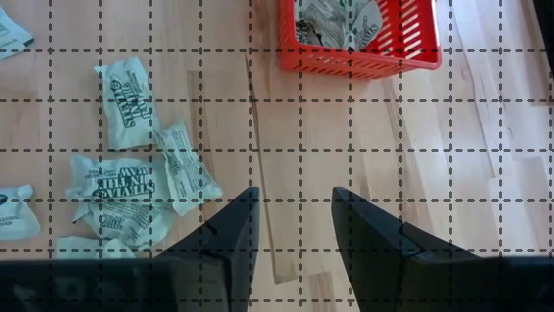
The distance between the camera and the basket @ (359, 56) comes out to 0.177 meters.
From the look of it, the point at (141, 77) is 0.182 meters from the camera.
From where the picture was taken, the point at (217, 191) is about 0.188 meters away.
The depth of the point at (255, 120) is 0.206 meters.
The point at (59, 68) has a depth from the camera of 0.173 meters.
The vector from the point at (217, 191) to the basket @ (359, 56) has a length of 0.126 meters.
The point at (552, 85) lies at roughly 0.317 meters from the camera.
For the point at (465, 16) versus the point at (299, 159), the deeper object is the point at (465, 16).
